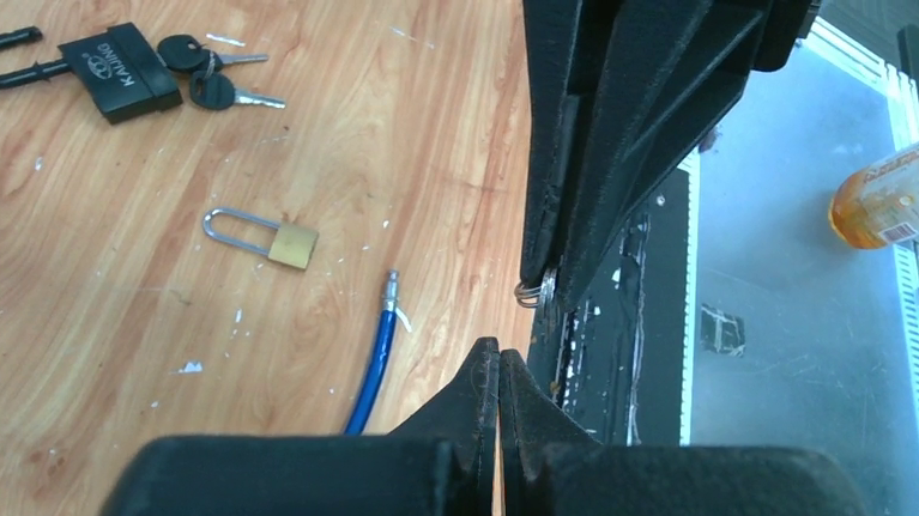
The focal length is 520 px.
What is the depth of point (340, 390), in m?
0.35
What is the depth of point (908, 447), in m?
0.58
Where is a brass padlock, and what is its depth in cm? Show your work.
Location: (289, 252)
Edges: (203, 219), (311, 250)
Span in pixels = √((311 − 203)² + (250 − 219)²) = 112 px
Actual span ≈ 7.5 cm
Distance from the camera = focal length × actual span / span in pixels = 520 × 7.5 / 112 = 34.8 cm
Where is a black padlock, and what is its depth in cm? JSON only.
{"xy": [113, 60], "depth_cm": 33.2}
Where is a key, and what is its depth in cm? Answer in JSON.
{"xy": [215, 95], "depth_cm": 37.1}
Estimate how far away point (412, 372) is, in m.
0.38
